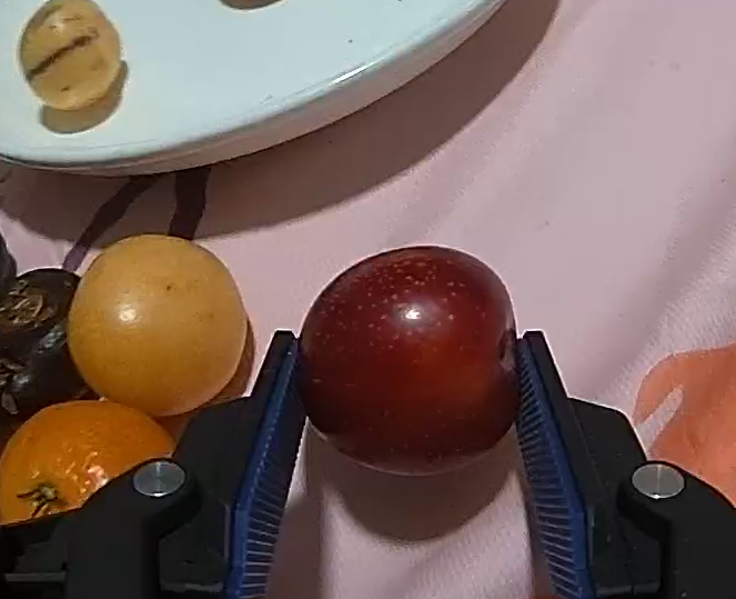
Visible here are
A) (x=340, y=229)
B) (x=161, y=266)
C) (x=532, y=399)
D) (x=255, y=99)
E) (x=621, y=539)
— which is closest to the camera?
(x=621, y=539)

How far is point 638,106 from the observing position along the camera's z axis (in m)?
0.178

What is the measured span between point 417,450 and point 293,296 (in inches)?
2.92

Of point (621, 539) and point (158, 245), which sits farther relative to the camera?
point (158, 245)

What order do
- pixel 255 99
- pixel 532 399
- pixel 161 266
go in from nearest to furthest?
pixel 532 399 → pixel 161 266 → pixel 255 99

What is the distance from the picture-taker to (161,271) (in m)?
0.150

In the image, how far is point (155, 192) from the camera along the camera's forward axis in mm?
204

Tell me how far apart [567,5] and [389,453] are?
0.170 metres

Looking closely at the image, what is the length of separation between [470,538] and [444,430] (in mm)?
34

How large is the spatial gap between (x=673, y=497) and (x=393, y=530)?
72mm

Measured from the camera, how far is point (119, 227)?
0.661 feet

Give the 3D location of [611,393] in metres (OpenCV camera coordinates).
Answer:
(0.048, 0.020, 0.129)

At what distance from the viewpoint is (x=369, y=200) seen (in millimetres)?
185

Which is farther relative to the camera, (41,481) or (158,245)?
(158,245)

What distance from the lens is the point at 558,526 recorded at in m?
0.080

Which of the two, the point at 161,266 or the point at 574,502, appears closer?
the point at 574,502

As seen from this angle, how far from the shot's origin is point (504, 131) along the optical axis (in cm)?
18.6

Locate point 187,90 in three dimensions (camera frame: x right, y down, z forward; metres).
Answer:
(-0.062, -0.069, 0.219)

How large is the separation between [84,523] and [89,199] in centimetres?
15.8

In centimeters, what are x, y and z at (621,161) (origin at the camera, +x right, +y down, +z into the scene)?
(6.7, -3.5, 16.9)

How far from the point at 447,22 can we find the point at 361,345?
0.097 m

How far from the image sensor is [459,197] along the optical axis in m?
0.178

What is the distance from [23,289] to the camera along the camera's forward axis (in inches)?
6.76
